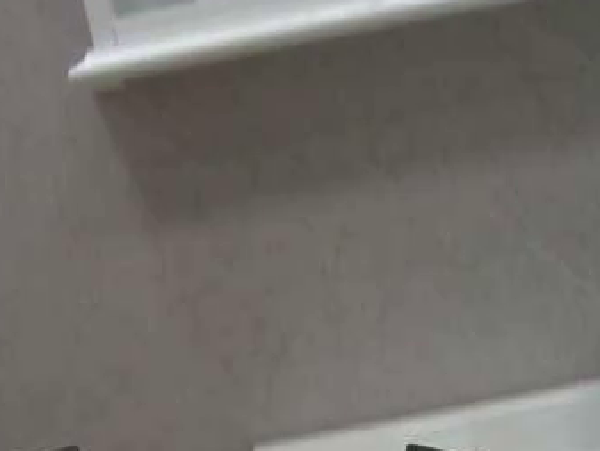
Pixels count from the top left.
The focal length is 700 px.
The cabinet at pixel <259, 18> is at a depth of 52.7 cm.
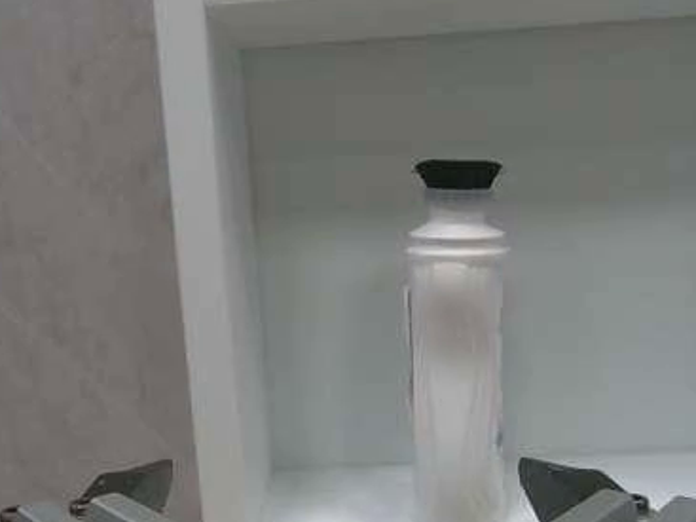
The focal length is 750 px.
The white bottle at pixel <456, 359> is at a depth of 28.6 cm.
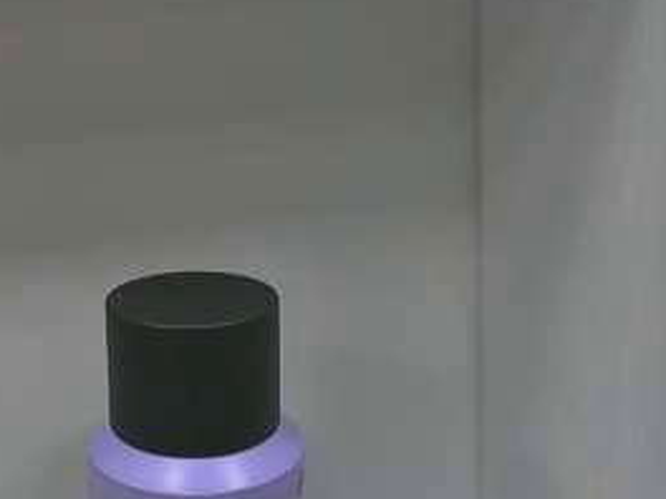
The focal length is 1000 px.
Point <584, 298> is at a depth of 21.8 cm.
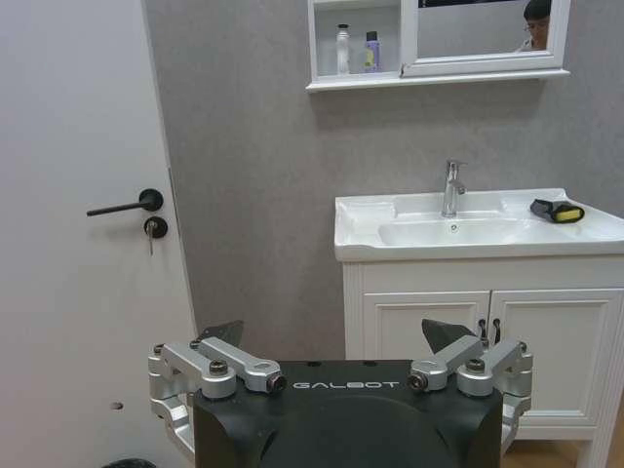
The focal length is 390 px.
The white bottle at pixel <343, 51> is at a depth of 118.3 cm.
